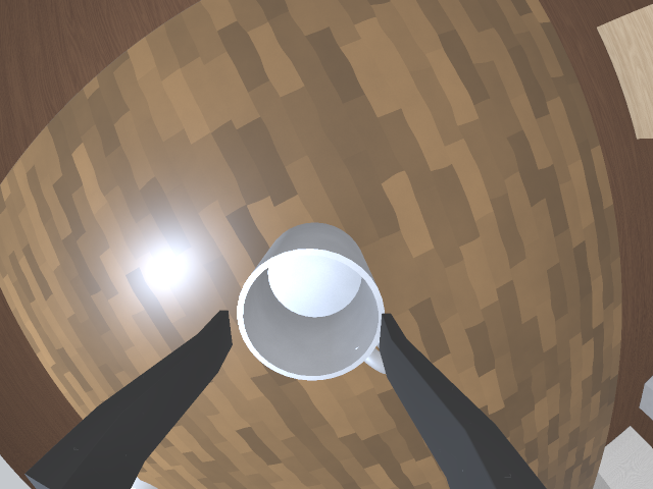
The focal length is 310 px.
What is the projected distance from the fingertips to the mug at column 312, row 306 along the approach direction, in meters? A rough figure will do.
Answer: Around 0.08 m
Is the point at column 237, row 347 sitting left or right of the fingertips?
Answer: Left
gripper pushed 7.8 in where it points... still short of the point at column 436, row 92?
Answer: No
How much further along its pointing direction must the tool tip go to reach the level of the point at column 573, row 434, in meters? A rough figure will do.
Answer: Around 0.09 m
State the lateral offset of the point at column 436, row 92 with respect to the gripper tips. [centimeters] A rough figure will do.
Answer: 9 cm right
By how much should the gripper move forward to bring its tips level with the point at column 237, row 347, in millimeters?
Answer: Around 85 mm
